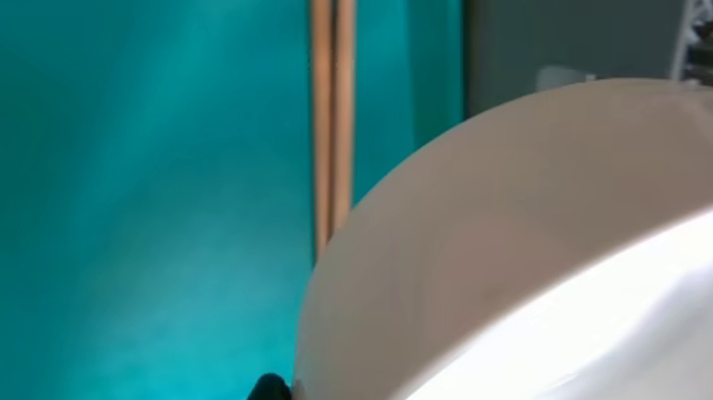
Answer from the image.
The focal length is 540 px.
Depth estimate for the surface at (200, 237), please. Report lengths in cm.
Answer:
22.2
From the camera's point of view, is the surface at (631, 364) or the surface at (265, 48) farther away?
Answer:
surface at (265, 48)
What distance separates the surface at (258, 63) from the camera, in cm?
Answer:
20.3
Between the surface at (75, 321) and the surface at (265, 48), what's the distance, in cm?
Answer:
13.9
Depth to the surface at (75, 321), please. Report lengths in cm.
Answer:
21.6
Work out how far the surface at (300, 71) is from the camera's viewpoint. Report lengths in cm.
Answer:
21.0
Can you tell how far the surface at (28, 288) is from the camera, in cm?
Answer:
20.3
How long would a straight line from the surface at (300, 71) to the surface at (631, 364) be, in cm?
Answer:
14.6
